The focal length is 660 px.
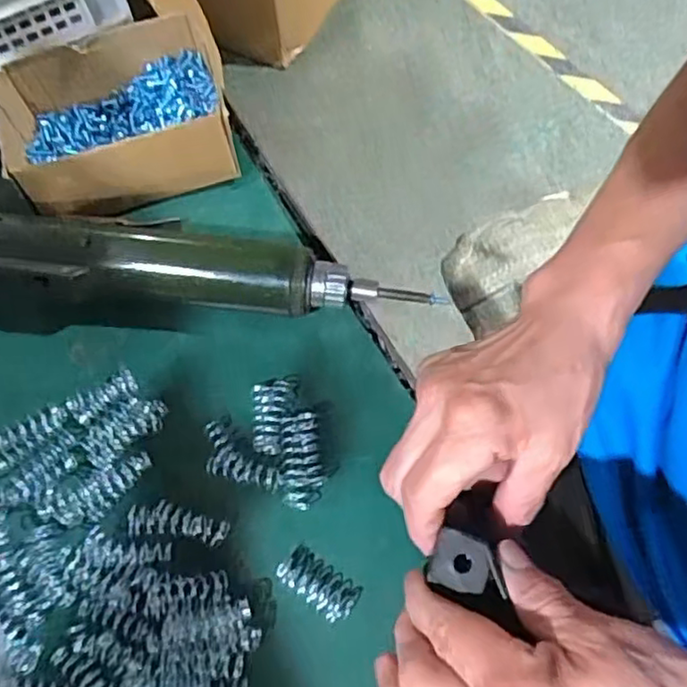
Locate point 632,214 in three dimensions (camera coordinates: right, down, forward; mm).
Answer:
(136, -61, 311)

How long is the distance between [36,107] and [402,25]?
110.0cm

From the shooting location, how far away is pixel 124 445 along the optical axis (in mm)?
349

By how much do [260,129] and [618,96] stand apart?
68.7 cm

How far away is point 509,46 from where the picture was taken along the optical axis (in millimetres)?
1332

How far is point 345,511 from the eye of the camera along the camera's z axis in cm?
33.9

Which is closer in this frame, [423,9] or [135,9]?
[135,9]

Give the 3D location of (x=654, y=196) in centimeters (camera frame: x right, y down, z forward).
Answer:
(14.8, -7.0, 31.3)

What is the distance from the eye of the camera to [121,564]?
0.32 meters

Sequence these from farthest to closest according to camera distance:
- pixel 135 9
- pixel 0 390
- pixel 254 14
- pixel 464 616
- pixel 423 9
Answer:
pixel 423 9 > pixel 254 14 > pixel 135 9 > pixel 0 390 > pixel 464 616

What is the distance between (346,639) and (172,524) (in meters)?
0.10

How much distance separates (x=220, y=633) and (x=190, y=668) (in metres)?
0.02

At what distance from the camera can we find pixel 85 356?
371 millimetres

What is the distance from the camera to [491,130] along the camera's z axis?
4.177 feet

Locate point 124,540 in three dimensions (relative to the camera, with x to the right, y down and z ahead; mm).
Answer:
(-107, 97, 328)

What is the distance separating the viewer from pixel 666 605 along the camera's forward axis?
35.2cm

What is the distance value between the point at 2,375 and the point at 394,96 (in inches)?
43.73

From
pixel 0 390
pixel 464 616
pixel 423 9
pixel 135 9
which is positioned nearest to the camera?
pixel 464 616

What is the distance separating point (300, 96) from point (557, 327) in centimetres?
112.7

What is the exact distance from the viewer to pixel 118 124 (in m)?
0.42

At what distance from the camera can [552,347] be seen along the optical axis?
0.29 meters

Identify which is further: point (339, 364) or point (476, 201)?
point (476, 201)

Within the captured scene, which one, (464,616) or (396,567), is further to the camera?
(396,567)
